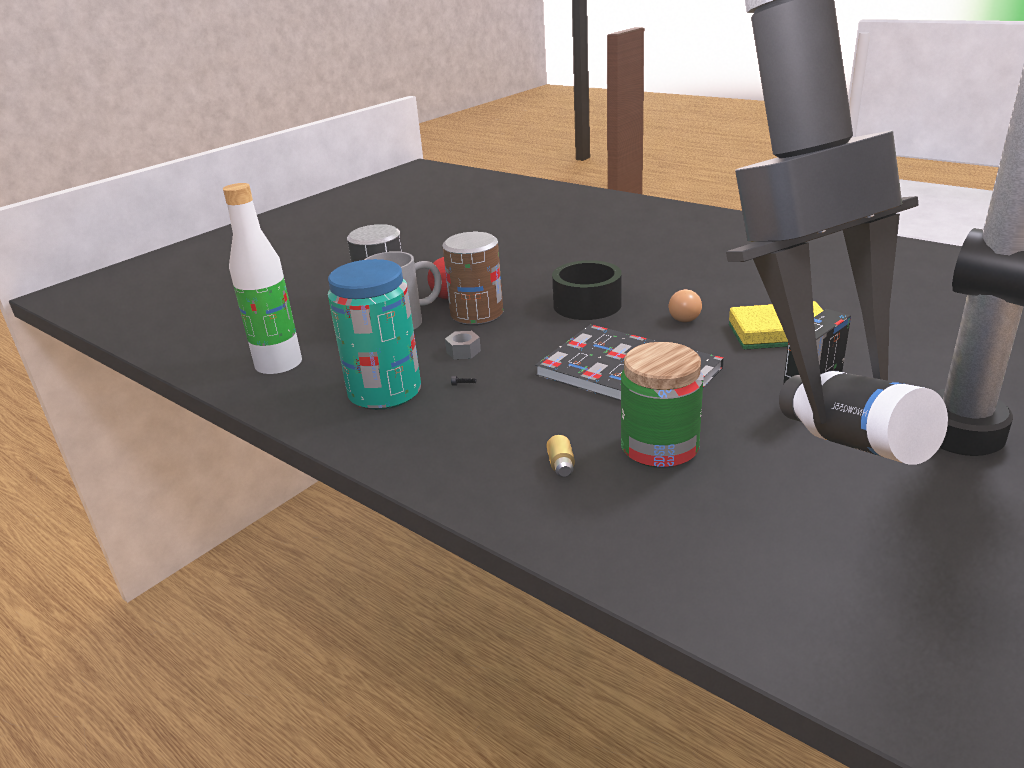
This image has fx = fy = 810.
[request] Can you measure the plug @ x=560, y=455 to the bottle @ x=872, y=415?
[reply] ~38.0 centimetres
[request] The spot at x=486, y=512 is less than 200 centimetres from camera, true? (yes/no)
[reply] yes
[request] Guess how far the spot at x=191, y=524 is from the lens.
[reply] ~168.8 centimetres
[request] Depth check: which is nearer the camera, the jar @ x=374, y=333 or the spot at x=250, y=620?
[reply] the jar @ x=374, y=333
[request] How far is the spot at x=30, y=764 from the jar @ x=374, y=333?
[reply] ~102.1 centimetres
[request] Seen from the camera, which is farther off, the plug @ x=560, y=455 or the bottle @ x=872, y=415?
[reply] the plug
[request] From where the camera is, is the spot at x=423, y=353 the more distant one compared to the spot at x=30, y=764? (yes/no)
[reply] no
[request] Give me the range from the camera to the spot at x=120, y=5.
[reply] ~368.2 centimetres
